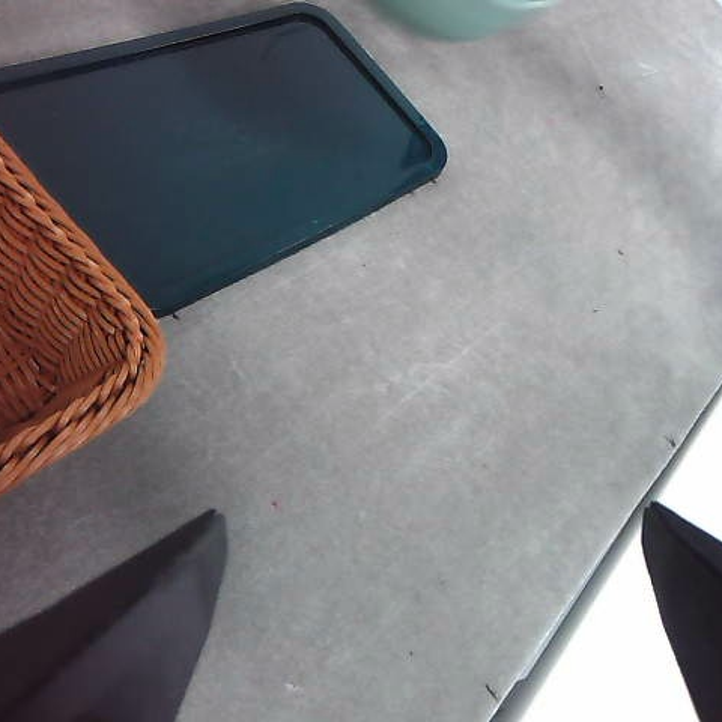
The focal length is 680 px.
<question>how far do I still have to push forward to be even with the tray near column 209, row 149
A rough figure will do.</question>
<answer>32 cm</answer>
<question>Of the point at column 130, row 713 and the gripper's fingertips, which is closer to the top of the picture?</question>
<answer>the gripper's fingertips</answer>
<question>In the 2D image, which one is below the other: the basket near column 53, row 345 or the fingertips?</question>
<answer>the fingertips</answer>
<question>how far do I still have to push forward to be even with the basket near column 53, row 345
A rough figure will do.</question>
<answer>18 cm</answer>
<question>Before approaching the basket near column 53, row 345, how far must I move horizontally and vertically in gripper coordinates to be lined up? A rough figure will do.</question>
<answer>left: 17 cm, down: 3 cm</answer>
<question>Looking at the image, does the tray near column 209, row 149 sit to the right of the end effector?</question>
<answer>no</answer>
